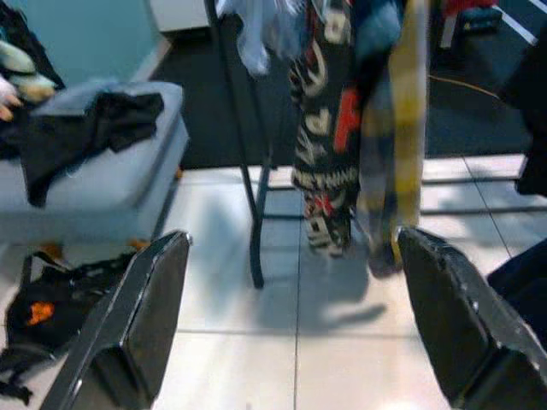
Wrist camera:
Query: From the spot at [226, 252], how far is the spot at [458, 253]? Report lengths in inches. Answer in JSON.
Result: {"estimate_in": 38.9}
Query: What depth would a depth sensor at the camera report for the spot at [58, 272]? Report lengths in inches. Answer in JSON.
Result: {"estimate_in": 40.5}
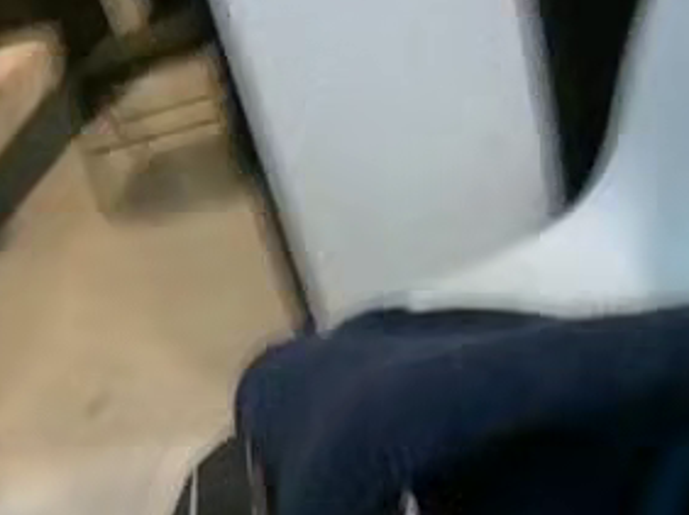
Query: From the spot at [426, 452], how far is the spot at [629, 496]? Report lengths in inches. Answer in JSON.
Result: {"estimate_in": 1.4}
Query: What depth would a depth sensor at the camera report for the spot at [636, 418]? Report lengths in inches. Answer in JSON.
Result: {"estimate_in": 4.0}
